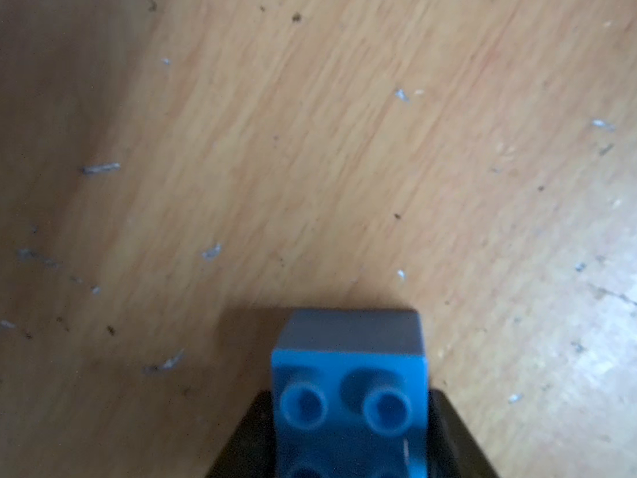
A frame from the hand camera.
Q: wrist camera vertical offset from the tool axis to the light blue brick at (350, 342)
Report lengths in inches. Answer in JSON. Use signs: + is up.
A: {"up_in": 1.0}
